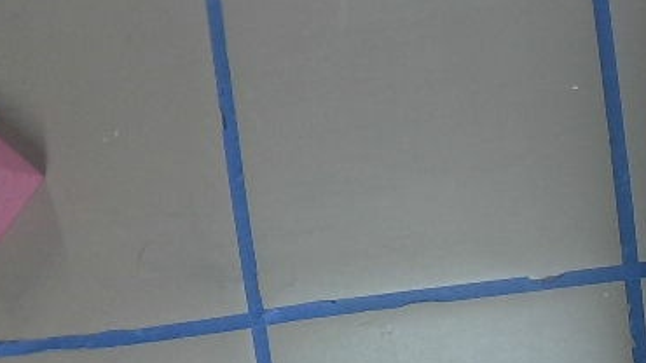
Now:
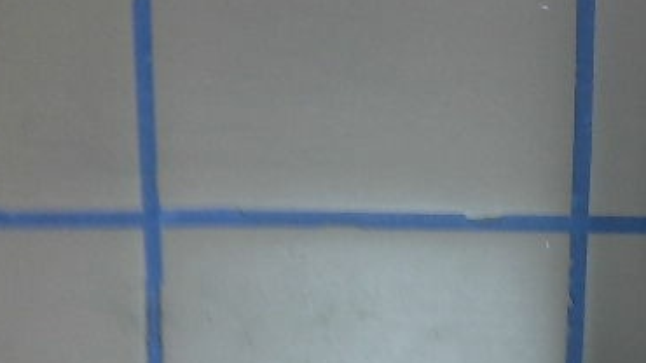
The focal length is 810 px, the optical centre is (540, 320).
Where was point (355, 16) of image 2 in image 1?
[414, 123]
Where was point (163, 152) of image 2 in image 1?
[261, 262]
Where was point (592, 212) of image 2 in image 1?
[641, 258]
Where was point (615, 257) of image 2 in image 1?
out of view
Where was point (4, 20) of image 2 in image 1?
[117, 170]
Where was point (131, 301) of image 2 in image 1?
out of view
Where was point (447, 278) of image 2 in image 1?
[522, 336]
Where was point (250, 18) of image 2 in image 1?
[325, 138]
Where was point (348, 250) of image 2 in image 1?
[431, 324]
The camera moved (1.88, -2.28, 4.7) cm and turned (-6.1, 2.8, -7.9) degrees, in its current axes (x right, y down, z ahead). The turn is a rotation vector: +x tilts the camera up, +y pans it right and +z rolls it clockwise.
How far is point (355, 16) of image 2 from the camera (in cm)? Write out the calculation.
In image 1: (414, 123)
Lens distortion: small
Without the rotation = (414, 123) rotated by (6.1, -2.8, 7.9) degrees = (404, 8)
Parallax in x = 404 - 355 = 49 px
Pixels from centre = 404 - 540 = -136 px
Depth = (focal length * move right - pixels from centre * move ahead) / parallax = (810 * 1.88 - (-136) * 4.7) / 49 = (1522.8 - (-639.2)) / 49 = 2162 / 49 = 44.1 cm
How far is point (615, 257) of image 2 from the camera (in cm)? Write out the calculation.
In image 1: out of view, so can't triangulate
Depth by eye: about 44.8 cm
